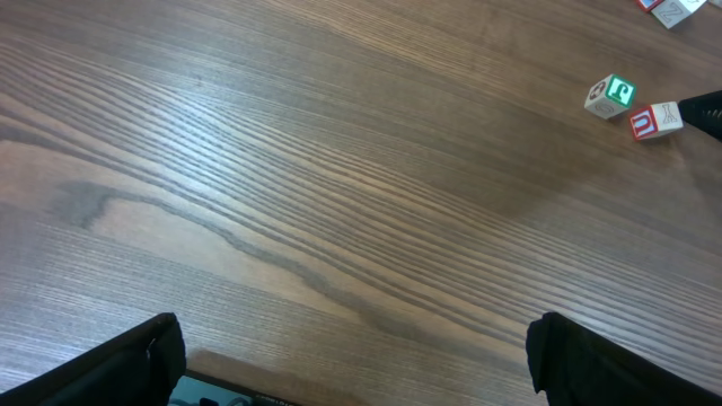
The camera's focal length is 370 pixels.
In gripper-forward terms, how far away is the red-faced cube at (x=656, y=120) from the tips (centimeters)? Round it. roughly 30 cm
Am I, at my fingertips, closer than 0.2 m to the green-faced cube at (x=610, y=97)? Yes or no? no
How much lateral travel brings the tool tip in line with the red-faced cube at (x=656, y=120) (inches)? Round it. 12 in right
